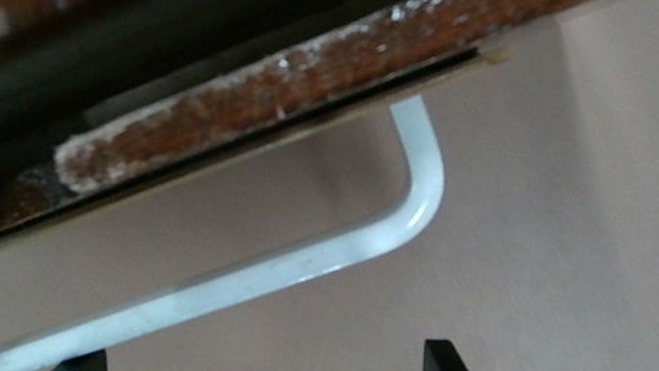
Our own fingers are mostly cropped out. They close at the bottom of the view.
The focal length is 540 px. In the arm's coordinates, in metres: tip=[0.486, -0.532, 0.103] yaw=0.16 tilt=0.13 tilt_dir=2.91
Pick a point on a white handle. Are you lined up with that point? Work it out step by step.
White handle: at (267, 284)
Where the gripper would land: (306, 278)
Gap right in the image ~ 0.006 m, ignoring height (the point only appears left of the landing spot because of the viewpoint)
Gap up in the image ~ 0.032 m
Image right, in the arm's axes = (cos(yaw), sin(yaw)) = (cos(0.16), sin(0.16)) = (0.987, 0.159)
Image up, in the arm's axes = (-sin(yaw), cos(yaw)) = (-0.159, 0.987)
Move = gap right * image right + gap up * image up = 0.006 * (0.987, 0.159) + 0.032 * (-0.159, 0.987) = (0.001, 0.033) m
Target = tip + move = (0.486, -0.532) + (0.001, 0.033) = (0.487, -0.499) m
Distance to move = sqrt(0.001**2 + 0.033**2) = 0.033 m
Lined up (within 0.02 m)? 0.033 >= 0.02, so no
